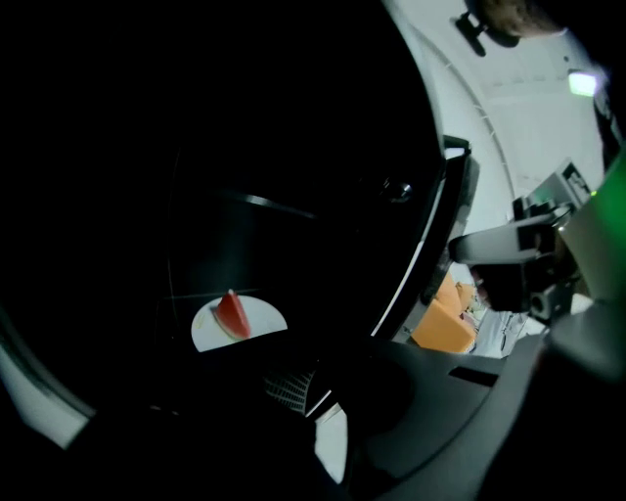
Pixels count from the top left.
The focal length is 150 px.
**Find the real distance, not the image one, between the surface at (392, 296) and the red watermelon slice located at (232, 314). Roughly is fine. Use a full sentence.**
The distance of the surface at (392, 296) from the red watermelon slice located at (232, 314) is about 25 cm.

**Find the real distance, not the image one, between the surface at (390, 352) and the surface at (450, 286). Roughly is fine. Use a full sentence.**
The distance of the surface at (390, 352) from the surface at (450, 286) is about 164 cm.

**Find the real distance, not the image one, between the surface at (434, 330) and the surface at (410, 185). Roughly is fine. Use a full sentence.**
The distance of the surface at (434, 330) from the surface at (410, 185) is about 139 cm.

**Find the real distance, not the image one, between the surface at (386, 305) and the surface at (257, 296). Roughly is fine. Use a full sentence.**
The distance of the surface at (386, 305) from the surface at (257, 296) is about 27 cm.

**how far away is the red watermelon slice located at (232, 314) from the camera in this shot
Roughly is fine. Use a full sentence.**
The distance between the lens and the red watermelon slice located at (232, 314) is 18 cm.

